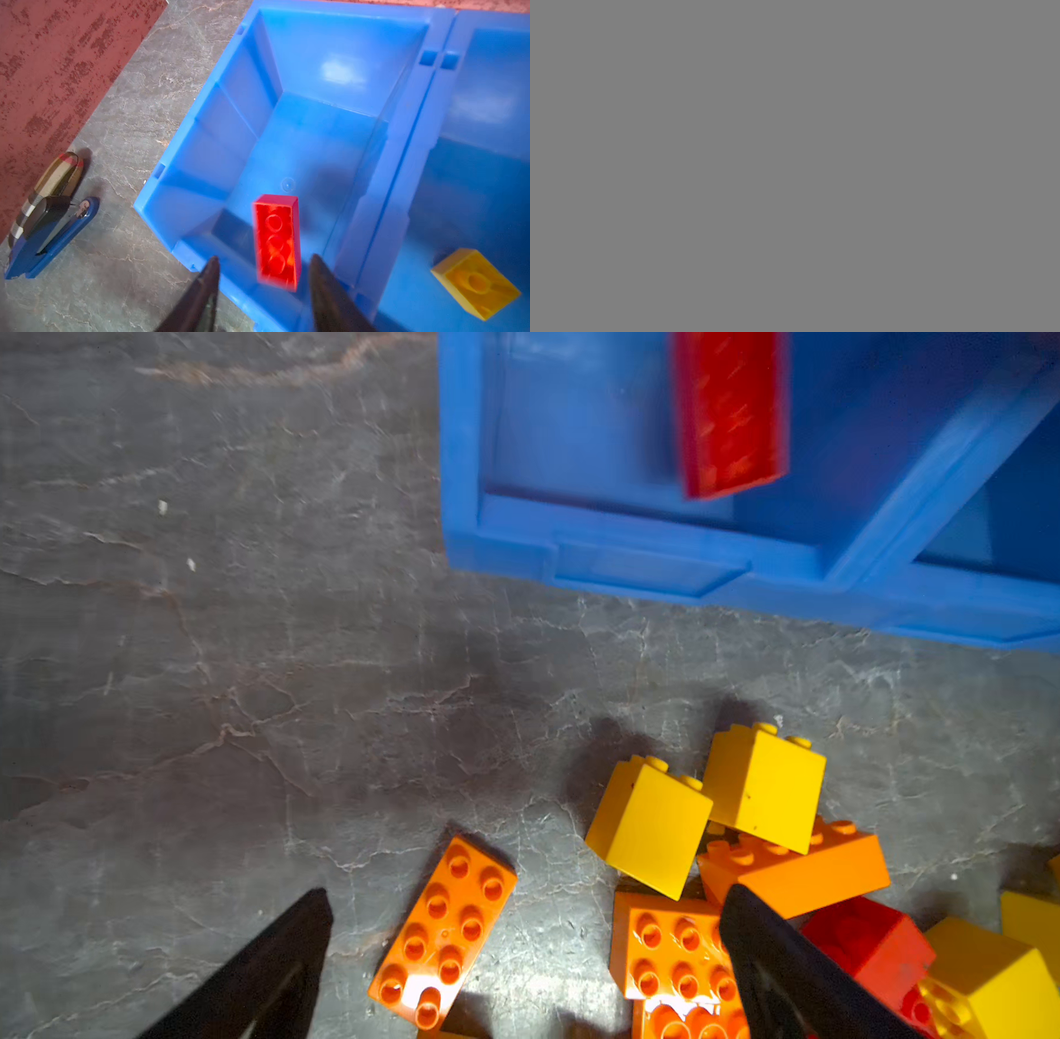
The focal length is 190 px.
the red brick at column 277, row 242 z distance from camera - 15 cm
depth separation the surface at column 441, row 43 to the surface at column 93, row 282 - 16 cm
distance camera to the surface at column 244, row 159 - 24 cm
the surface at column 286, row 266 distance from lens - 15 cm
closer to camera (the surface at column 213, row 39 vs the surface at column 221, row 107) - the surface at column 221, row 107
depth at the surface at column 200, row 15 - 39 cm
